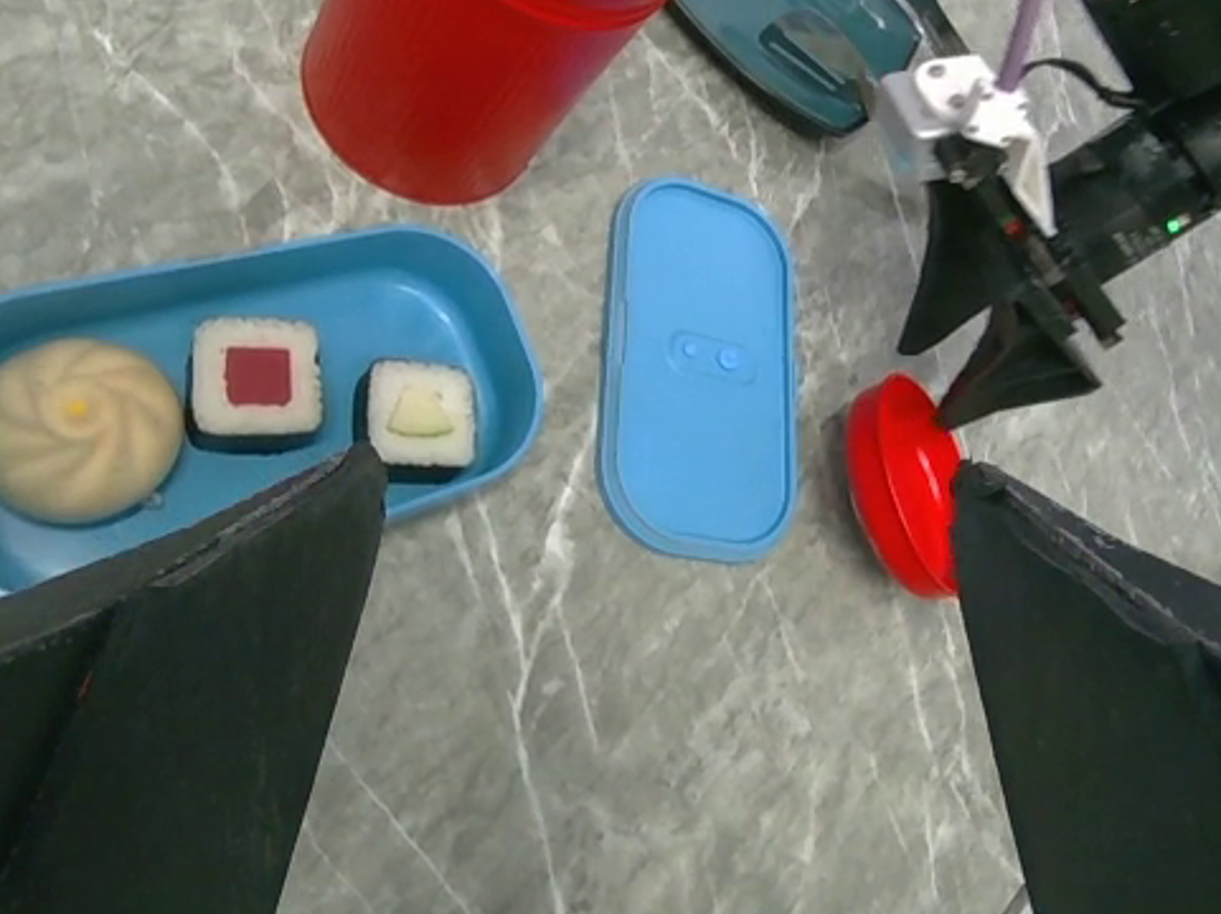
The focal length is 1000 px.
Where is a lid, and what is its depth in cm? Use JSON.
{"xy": [696, 404], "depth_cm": 46.0}
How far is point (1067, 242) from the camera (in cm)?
39.9
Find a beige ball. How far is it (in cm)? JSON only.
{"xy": [77, 430], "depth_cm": 29.6}
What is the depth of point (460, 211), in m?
0.436
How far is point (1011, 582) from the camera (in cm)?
12.0
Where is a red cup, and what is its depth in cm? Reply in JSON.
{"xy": [460, 39], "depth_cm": 33.4}
